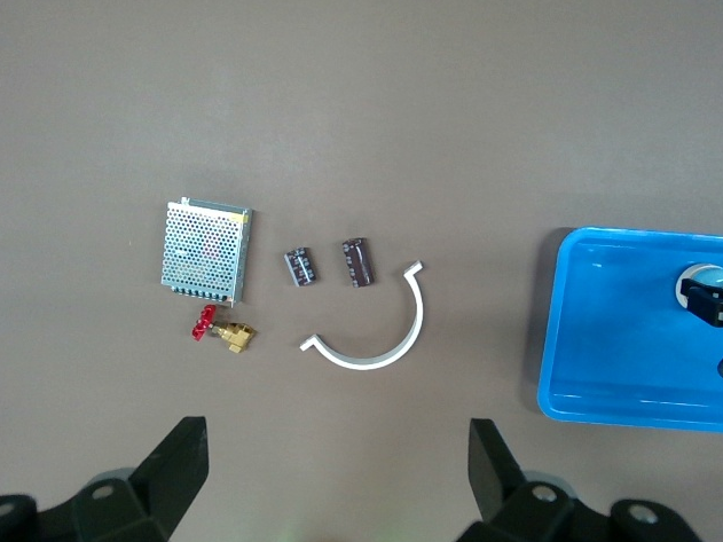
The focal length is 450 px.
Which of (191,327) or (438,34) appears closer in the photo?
(438,34)

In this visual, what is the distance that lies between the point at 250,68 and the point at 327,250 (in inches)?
9.97

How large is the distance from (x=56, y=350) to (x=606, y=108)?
826 mm

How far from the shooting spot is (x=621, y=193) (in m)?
0.573

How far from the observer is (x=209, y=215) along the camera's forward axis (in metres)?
0.567

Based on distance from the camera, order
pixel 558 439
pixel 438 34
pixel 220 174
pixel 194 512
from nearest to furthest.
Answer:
pixel 438 34
pixel 220 174
pixel 558 439
pixel 194 512

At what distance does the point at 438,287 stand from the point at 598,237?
0.693 feet

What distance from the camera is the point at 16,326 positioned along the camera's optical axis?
2.104 ft

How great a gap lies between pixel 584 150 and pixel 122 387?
2.374ft

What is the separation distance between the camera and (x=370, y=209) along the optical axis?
23.31 inches

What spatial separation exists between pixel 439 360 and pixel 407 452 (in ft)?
0.489

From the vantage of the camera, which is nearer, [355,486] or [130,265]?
[130,265]

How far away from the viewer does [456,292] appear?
0.605 meters

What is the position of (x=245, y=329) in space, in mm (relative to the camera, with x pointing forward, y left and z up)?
(613, 159, -81)

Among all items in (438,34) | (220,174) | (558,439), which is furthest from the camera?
(558,439)

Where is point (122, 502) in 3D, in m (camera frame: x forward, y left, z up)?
(0.100, 0.055, -0.053)

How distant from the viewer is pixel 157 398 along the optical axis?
651 millimetres

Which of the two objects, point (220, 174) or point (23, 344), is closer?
point (220, 174)

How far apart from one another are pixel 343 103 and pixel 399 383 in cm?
38.7

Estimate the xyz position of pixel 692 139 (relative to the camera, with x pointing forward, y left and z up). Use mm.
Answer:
(559, -422, 168)

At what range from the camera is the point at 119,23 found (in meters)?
0.567

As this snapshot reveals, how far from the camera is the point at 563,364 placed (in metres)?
0.613

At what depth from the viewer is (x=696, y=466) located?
0.631 metres
